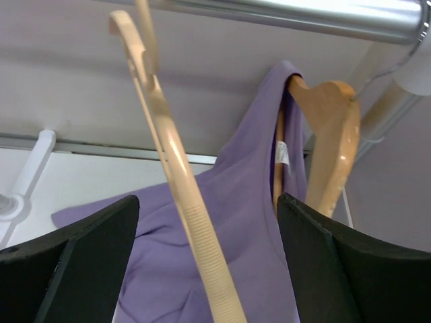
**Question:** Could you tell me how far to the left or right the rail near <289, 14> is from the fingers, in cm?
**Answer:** Estimate: 3.8 cm right.

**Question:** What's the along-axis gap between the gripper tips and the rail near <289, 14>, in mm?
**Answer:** Around 47 mm forward.

